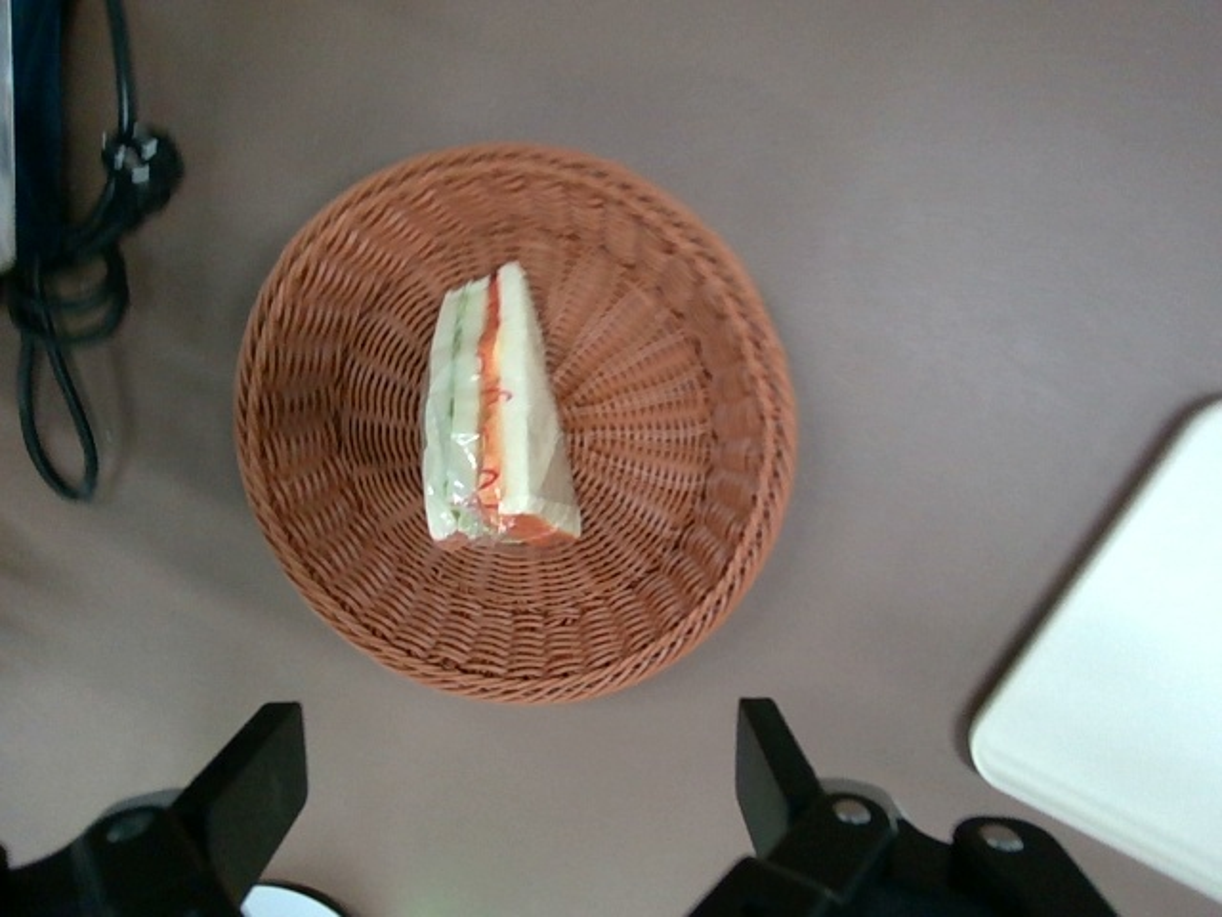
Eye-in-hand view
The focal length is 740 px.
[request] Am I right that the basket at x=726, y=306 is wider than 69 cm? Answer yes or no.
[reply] no
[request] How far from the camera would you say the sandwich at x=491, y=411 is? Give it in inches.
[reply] Estimated at 13.1 in.
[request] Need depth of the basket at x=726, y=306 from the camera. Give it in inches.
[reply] Estimated at 13.9 in.
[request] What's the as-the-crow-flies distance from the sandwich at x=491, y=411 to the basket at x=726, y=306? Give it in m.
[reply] 0.122 m or so.
